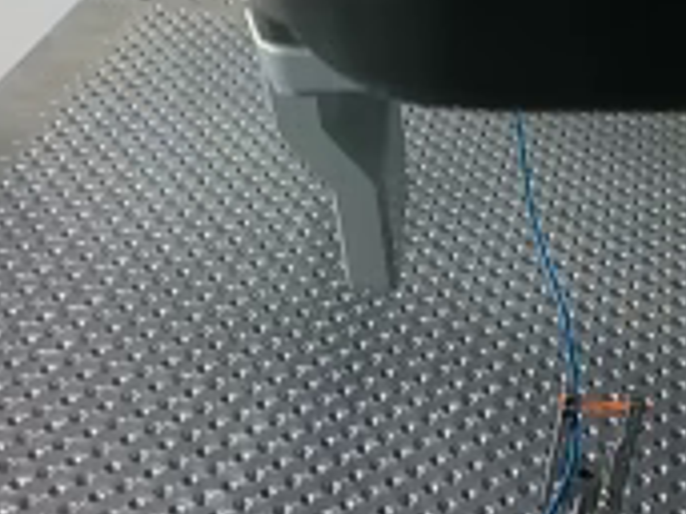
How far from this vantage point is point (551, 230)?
0.82m

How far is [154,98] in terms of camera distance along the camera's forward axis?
37.23 inches

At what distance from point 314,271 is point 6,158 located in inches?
9.40

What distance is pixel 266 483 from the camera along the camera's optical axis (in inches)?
25.25

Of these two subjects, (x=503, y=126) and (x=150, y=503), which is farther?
(x=503, y=126)

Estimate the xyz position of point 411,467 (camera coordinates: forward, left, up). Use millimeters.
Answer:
(650, -36, -111)

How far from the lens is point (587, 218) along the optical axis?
32.93 inches

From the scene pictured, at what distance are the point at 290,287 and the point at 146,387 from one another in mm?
116

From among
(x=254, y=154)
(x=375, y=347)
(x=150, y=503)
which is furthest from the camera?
(x=254, y=154)

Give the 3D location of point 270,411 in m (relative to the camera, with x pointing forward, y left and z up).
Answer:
(0.682, 0.038, -0.084)

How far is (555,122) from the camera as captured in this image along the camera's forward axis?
93.9 centimetres

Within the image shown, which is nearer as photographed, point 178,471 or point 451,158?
point 178,471

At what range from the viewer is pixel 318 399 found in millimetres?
690

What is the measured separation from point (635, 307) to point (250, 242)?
25.1cm

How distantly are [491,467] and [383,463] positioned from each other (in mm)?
58

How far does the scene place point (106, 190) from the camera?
0.84m

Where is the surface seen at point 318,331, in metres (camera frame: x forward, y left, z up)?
(0.735, 0.014, -0.044)

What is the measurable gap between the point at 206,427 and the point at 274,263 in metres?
0.15

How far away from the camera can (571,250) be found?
805 mm

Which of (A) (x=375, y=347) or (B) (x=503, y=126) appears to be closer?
(A) (x=375, y=347)

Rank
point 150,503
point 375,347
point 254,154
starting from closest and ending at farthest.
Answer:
point 150,503
point 375,347
point 254,154

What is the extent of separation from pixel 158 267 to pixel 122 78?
9.45 inches

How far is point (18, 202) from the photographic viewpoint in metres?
0.83
